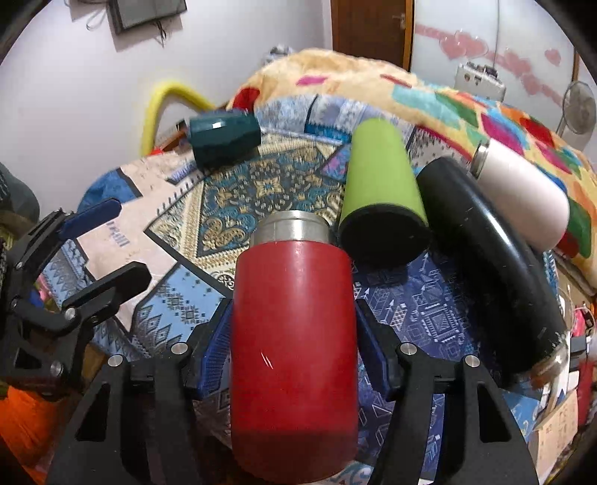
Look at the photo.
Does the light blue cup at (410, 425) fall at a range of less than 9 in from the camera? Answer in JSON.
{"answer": null}
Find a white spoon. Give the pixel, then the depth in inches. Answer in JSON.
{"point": null, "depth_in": null}
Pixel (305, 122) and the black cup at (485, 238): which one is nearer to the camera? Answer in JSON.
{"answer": "black cup at (485, 238)"}
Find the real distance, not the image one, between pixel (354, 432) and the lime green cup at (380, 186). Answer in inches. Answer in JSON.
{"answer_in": 5.5}
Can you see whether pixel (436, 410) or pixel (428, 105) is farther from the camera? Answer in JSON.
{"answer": "pixel (428, 105)"}
